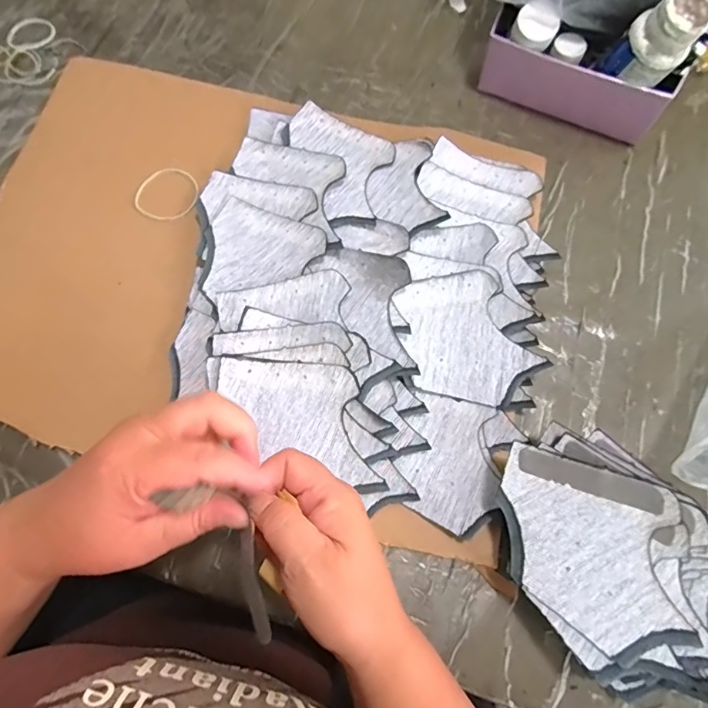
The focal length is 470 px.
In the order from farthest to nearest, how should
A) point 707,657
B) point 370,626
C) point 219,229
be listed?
point 219,229 > point 707,657 > point 370,626

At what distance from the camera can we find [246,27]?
0.51 metres

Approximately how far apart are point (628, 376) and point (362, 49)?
41.4 cm

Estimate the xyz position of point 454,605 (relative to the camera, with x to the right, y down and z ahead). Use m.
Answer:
(0.071, 0.180, 0.338)

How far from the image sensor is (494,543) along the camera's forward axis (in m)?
0.34

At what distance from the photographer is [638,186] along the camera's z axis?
436 millimetres

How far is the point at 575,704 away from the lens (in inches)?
12.49

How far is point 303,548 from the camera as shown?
0.24 m

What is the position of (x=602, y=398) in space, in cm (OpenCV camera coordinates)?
(20.1, 3.6, 38.3)

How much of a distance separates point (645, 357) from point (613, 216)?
134 millimetres

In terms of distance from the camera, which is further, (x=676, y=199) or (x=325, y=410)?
(x=676, y=199)

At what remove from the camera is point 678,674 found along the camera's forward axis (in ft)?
0.95

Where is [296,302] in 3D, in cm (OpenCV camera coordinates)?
(-4.6, -4.1, 37.3)

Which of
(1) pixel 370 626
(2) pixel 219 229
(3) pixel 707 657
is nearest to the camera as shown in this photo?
(1) pixel 370 626

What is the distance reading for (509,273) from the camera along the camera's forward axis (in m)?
0.39

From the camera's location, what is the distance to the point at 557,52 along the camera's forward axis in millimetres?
420

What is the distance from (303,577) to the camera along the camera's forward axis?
0.24 m

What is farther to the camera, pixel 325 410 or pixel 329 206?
pixel 329 206

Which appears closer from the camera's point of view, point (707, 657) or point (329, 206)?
point (707, 657)

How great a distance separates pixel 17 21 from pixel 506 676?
0.77m

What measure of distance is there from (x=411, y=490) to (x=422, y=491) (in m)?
0.01

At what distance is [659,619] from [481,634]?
11.2 centimetres

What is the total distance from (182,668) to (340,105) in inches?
19.05
